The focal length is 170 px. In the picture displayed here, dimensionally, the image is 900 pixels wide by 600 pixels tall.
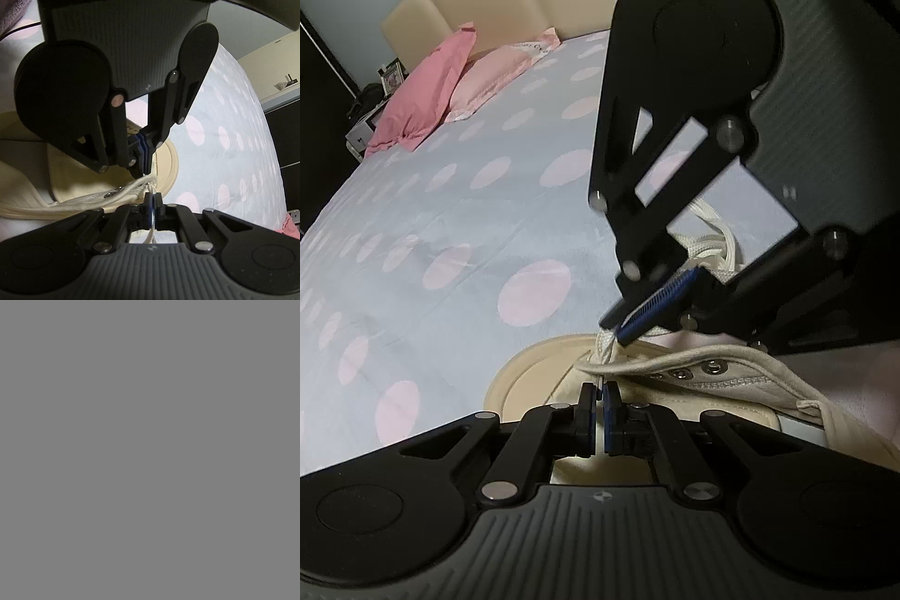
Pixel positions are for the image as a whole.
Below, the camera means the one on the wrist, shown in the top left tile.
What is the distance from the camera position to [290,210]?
1580 mm

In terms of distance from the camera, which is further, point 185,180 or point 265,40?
point 265,40

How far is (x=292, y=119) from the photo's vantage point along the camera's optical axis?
1.755 meters

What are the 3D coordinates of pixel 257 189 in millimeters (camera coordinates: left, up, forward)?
(-457, -163, 624)

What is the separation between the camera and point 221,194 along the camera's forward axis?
0.417 metres

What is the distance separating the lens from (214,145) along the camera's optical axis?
1.514 feet

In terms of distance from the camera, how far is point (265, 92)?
6.620ft

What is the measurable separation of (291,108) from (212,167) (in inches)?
92.33

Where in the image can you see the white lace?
(151, 188)

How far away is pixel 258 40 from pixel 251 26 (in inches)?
14.80

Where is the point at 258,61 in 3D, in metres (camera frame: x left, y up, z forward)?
(-1.668, 1.407, 2.041)

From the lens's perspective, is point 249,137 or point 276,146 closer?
point 249,137

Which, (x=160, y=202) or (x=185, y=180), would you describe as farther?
(x=185, y=180)

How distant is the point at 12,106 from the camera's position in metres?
0.174

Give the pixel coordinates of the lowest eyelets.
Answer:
(112, 193)

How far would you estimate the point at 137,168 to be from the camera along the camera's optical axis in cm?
16.7

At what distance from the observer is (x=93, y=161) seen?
12.5 cm

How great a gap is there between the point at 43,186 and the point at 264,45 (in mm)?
3121

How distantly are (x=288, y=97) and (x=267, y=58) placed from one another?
2.306ft
